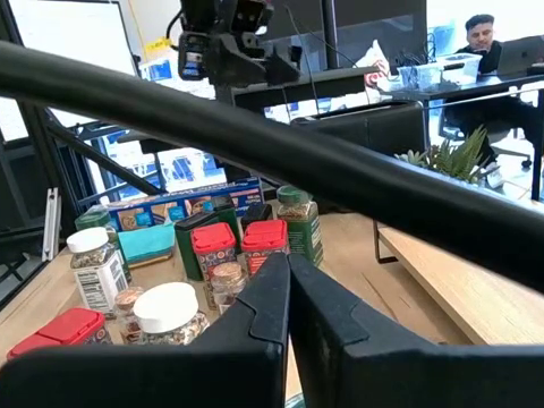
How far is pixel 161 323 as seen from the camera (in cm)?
24.3

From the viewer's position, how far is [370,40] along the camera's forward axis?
3038 millimetres

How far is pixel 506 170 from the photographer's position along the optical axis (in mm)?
2931

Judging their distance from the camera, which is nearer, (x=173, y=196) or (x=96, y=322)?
(x=96, y=322)

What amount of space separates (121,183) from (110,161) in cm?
6.4

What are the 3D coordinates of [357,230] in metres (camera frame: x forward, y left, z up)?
(0.569, -0.129, -0.041)

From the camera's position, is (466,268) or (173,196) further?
(173,196)

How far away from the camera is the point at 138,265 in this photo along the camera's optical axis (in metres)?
0.563

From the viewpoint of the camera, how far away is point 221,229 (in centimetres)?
43.8

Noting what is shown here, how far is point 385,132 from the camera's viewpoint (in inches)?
24.81

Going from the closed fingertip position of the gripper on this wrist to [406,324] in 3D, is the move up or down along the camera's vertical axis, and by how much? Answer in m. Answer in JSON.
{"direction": "down", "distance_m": 0.097}

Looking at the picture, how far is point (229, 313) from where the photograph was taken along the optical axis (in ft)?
0.225

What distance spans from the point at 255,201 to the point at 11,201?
8.023 ft

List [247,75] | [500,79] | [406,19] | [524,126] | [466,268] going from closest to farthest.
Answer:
1. [466,268]
2. [247,75]
3. [500,79]
4. [524,126]
5. [406,19]

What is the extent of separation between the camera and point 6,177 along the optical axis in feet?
7.549

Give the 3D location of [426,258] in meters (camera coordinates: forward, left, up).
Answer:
(0.381, -0.156, -0.056)

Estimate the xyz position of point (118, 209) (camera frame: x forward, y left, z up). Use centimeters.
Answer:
(68.4, 29.4, -1.0)

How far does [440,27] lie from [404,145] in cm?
277.9

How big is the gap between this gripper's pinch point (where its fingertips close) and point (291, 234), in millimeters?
344

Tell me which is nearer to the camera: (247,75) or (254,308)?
(254,308)

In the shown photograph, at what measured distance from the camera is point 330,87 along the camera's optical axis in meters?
1.073

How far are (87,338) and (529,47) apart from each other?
2.870 m

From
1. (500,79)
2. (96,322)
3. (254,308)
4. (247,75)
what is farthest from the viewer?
(500,79)

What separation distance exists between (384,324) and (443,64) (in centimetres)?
249.4

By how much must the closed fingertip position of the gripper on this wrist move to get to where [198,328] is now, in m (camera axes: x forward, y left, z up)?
(0.152, 0.057, -0.070)

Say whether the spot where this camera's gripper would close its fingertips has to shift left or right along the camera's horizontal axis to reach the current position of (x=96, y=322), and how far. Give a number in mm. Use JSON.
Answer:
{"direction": "left", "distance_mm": 149}

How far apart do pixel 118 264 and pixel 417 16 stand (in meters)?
3.236
